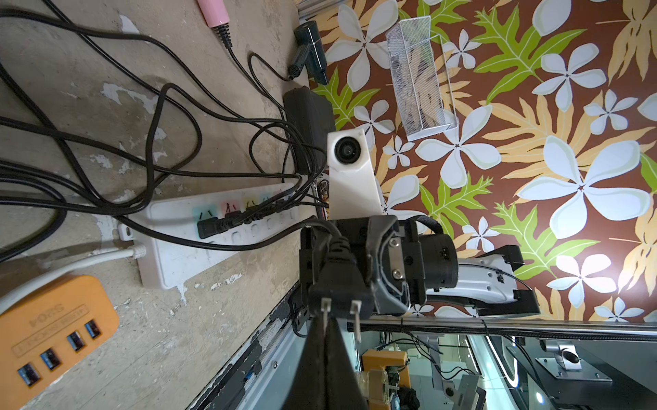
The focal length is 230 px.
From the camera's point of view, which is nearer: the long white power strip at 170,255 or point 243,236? That's the long white power strip at 170,255.
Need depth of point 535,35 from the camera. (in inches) Looks like 23.7 inches.
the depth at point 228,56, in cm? Roughly 37.9 centimetres.
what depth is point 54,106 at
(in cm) About 17.6 centimetres from the camera.
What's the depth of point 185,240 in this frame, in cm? Roughly 22.4 centimetres.
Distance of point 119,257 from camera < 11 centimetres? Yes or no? No
